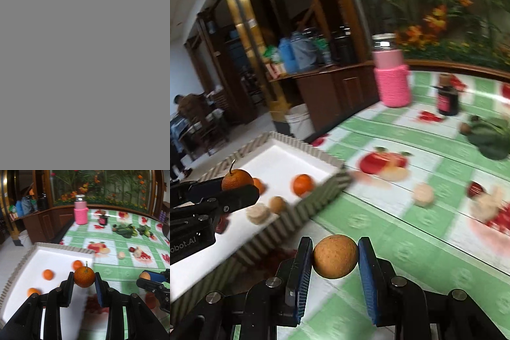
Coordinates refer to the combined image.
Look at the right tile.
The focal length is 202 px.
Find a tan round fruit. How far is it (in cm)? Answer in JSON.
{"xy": [335, 261], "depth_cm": 10.5}
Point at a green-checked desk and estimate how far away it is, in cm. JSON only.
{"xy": [444, 255], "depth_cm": 17.5}
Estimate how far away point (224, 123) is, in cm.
304.3
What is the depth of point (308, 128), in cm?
190.8
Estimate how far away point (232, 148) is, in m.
2.635
